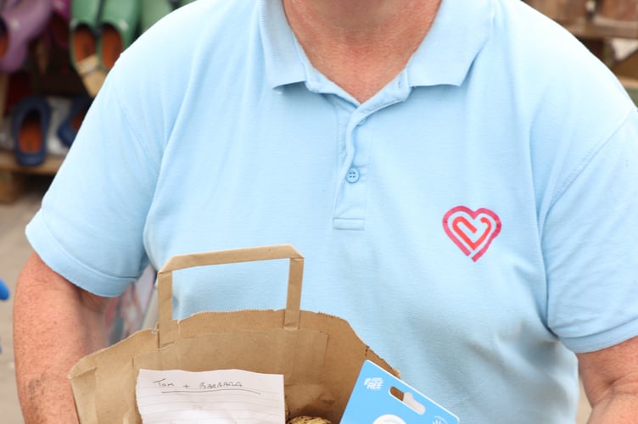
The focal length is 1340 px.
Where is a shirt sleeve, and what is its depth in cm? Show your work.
Pixel: (99, 199)
Opposite edges: (82, 287), (125, 67)
Size in pixels = sqrt((125 - 82)^2 + (287 - 67)^2) = 224 px
True size ≈ 21.5 cm
Distance = focal length * true size / size in pixels = 1340 * 21.5 / 224 = 128.6 cm
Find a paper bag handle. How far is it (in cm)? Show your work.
Pixel: (226, 258)
Opposite edges: (157, 293), (303, 268)
Size in pixels = sqrt((303 - 157)^2 + (293 - 268)^2) = 148 px
True size ≈ 11.6 cm
Distance = focal length * true size / size in pixels = 1340 * 11.6 / 148 = 105.0 cm
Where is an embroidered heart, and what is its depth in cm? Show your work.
Pixel: (472, 229)
Opposite edges: (443, 217), (493, 238)
Size in pixels = sqrt((493 - 443)^2 + (238 - 217)^2) = 54 px
True size ≈ 4.8 cm
Distance = focal length * true size / size in pixels = 1340 * 4.8 / 54 = 119.1 cm
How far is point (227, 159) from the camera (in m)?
1.242
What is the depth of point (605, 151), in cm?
116.7
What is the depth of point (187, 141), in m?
1.249
